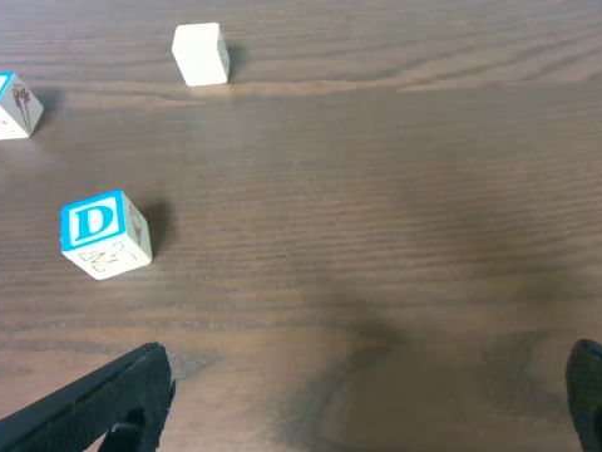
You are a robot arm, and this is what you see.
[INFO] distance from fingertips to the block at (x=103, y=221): 0.166 meters
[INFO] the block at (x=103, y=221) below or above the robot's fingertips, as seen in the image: above
